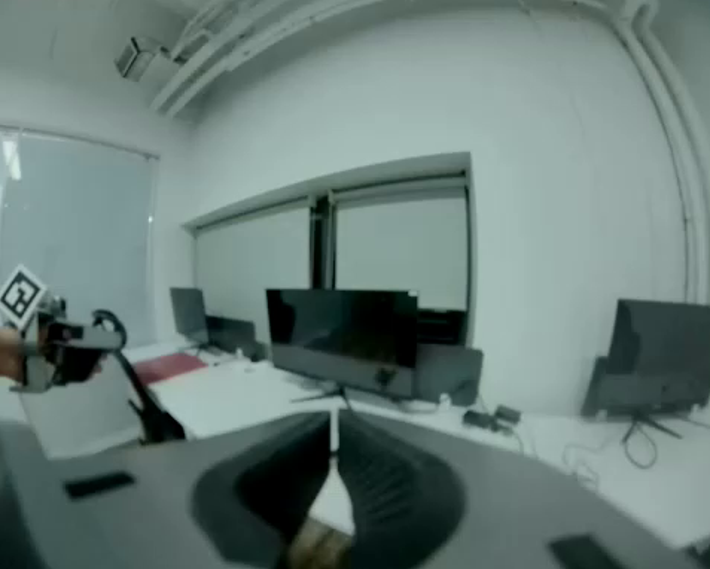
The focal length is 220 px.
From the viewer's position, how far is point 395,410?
0.772 meters

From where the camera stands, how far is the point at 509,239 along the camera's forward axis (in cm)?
76.5

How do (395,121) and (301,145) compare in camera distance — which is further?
(301,145)

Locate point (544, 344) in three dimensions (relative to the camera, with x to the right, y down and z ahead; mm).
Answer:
(723, 214, 707)

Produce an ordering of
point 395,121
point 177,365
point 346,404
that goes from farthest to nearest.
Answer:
point 177,365
point 395,121
point 346,404

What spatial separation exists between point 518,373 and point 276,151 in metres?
1.651

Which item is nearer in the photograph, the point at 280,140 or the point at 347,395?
the point at 347,395

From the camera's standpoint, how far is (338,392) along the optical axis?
0.881 meters

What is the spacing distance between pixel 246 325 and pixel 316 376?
0.653 m

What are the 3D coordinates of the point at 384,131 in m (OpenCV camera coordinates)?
(0.146, -0.707, 0.945)

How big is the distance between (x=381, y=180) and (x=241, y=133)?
1119mm

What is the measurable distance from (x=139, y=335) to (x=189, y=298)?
750 millimetres

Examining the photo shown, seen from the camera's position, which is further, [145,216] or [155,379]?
[145,216]

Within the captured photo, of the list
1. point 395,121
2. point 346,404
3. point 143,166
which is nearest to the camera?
point 346,404

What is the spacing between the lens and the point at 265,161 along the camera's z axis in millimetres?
1237

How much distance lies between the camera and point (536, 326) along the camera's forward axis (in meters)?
0.721

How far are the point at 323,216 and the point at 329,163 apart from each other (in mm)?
344

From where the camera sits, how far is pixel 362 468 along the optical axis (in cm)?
8.1

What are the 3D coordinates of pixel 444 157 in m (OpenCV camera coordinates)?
(0.382, -0.541, 0.872)

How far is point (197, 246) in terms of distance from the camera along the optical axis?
1.781 metres

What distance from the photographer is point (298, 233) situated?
4.326 ft

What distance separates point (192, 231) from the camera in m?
1.780

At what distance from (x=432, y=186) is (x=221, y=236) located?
1567 mm
